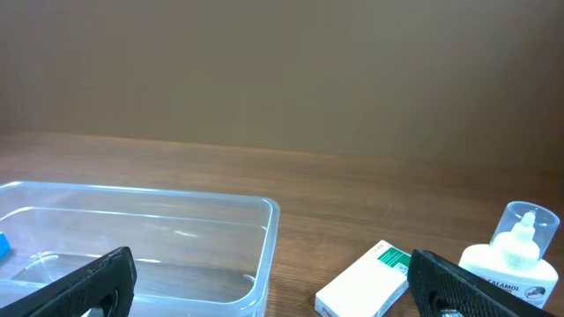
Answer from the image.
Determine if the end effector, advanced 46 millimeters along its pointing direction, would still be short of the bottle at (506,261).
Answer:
Yes
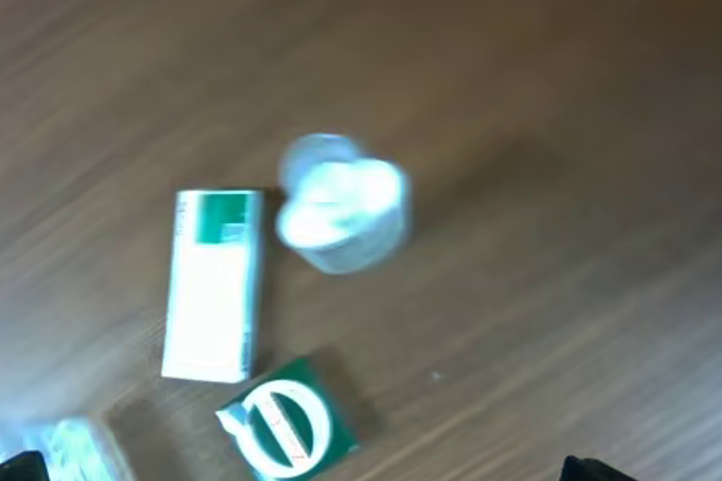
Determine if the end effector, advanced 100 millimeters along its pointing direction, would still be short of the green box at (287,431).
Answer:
Yes
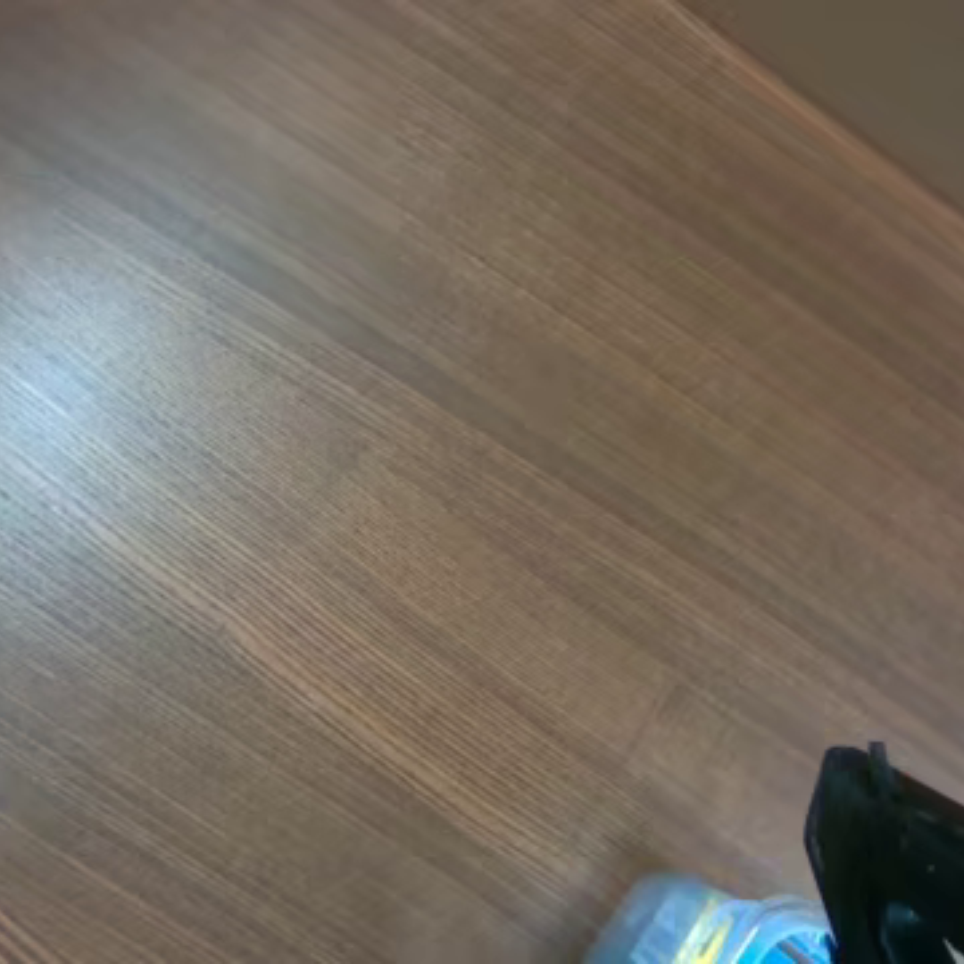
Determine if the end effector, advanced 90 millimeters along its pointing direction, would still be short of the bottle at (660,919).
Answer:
Yes
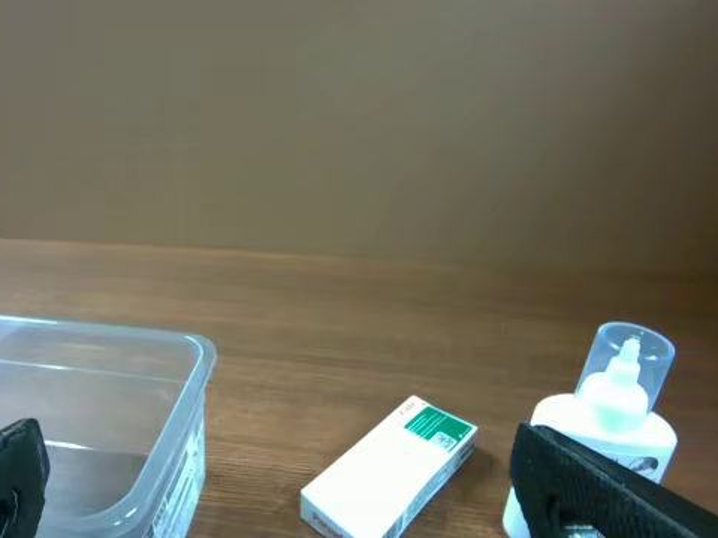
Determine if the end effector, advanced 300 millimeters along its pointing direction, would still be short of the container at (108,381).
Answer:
No
